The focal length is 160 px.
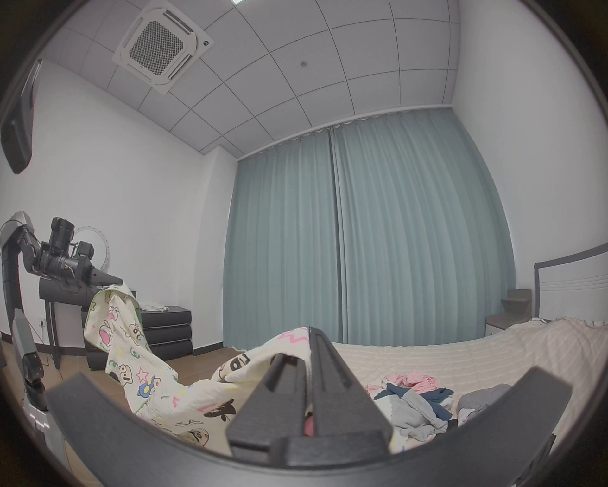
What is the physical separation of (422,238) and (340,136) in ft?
5.09

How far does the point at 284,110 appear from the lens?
1.72 m

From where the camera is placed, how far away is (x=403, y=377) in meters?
0.48

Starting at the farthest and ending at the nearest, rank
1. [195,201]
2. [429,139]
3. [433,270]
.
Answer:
[195,201] → [429,139] → [433,270]

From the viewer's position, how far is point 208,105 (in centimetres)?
147.0

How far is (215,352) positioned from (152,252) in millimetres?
1459

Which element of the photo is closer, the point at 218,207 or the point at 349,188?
the point at 349,188

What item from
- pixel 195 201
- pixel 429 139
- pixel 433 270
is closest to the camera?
pixel 433 270

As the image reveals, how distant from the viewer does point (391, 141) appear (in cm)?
156.4

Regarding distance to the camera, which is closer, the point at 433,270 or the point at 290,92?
the point at 433,270

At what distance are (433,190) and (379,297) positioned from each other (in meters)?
1.16

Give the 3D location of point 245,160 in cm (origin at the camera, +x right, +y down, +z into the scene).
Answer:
(-98.7, -139.5, 249.7)

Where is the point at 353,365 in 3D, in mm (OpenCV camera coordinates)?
(290, 703, 795)

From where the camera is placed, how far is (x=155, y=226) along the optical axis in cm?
161.1

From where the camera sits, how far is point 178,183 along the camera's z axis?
1915mm

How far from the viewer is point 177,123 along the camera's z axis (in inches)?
63.19

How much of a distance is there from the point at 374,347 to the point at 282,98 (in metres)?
2.64

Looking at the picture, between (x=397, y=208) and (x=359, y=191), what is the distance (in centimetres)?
42.4

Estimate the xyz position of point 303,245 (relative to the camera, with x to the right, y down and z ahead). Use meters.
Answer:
(-0.003, 0.014, 1.730)

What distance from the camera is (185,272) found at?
5.899ft

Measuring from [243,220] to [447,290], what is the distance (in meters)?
2.42

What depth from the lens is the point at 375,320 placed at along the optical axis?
129.6cm

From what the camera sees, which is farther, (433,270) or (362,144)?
(362,144)
